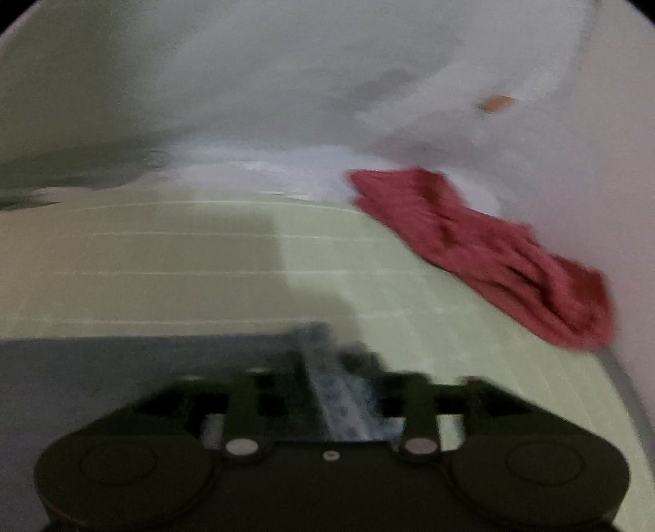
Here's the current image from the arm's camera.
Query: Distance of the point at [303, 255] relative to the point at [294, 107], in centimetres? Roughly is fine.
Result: 17 centimetres
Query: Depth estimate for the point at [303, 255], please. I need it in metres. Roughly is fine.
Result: 0.25 metres
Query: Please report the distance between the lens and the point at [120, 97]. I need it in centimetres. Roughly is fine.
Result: 20 centimetres
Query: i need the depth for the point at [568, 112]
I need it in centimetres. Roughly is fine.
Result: 29 centimetres
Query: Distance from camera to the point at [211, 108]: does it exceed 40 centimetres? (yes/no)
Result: No
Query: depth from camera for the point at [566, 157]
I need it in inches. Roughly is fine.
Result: 12 inches
